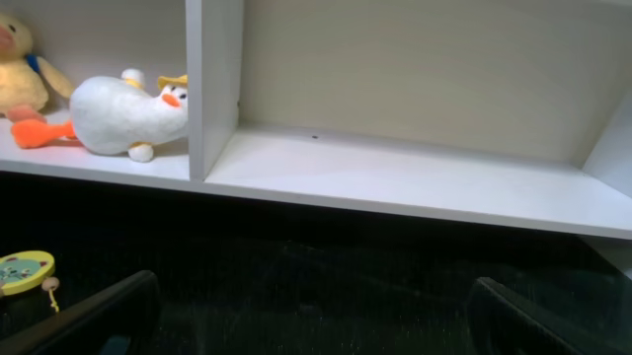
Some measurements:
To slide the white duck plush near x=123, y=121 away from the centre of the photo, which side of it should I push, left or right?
Right.
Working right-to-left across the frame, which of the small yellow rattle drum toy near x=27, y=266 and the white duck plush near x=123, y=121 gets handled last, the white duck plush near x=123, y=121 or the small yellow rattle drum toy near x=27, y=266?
The small yellow rattle drum toy.
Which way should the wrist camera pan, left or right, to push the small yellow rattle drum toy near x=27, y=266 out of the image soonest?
Right.
